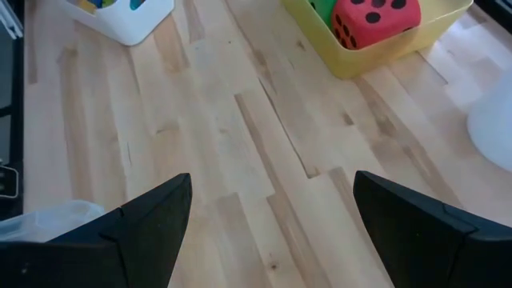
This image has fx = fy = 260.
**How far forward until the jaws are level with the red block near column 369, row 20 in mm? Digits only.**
240

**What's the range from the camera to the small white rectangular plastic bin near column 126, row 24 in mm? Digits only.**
404

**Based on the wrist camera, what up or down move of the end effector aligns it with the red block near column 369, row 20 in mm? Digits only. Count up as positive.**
83

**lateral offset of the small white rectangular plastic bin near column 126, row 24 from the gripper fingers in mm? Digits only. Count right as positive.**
-211

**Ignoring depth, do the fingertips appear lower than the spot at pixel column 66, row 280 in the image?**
no

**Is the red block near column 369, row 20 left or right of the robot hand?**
right

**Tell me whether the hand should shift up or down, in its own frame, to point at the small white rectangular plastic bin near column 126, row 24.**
up

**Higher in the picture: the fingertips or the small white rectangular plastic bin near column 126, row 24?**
the small white rectangular plastic bin near column 126, row 24

